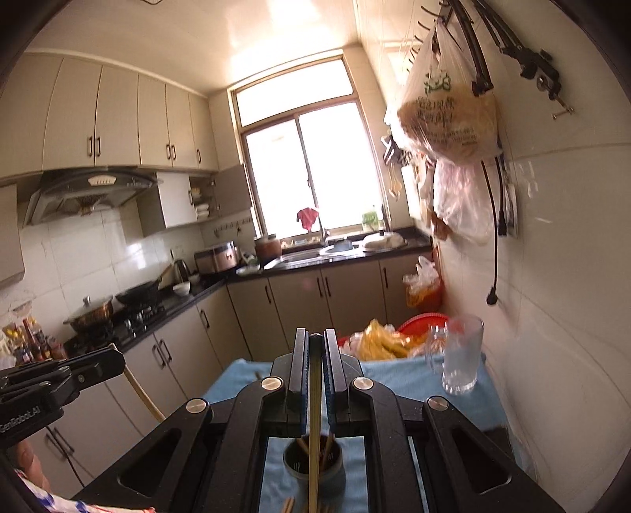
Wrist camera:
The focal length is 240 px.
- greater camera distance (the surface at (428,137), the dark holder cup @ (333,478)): the surface at (428,137)
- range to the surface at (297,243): 2.2 m
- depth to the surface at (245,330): 1.8 m
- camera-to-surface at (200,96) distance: 1.7 m
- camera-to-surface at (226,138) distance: 2.0 m
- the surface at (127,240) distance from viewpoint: 1.4 m
